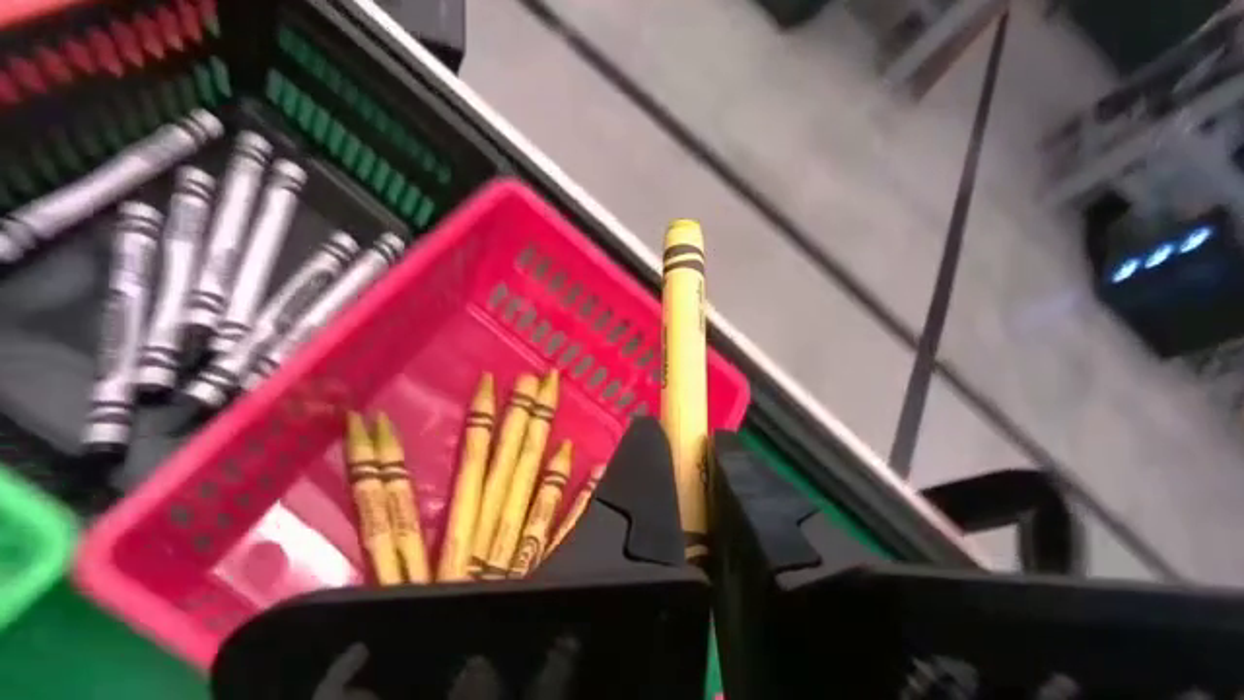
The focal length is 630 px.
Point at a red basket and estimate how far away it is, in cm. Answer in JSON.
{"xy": [502, 302], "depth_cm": 24.3}
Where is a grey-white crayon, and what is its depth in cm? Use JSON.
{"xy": [109, 417], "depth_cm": 17.1}
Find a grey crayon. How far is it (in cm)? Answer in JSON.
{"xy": [197, 183], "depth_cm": 21.1}
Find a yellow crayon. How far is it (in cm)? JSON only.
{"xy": [477, 436], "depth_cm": 22.1}
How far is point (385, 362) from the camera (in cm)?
20.8
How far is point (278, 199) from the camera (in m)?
0.224
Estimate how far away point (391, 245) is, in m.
0.242
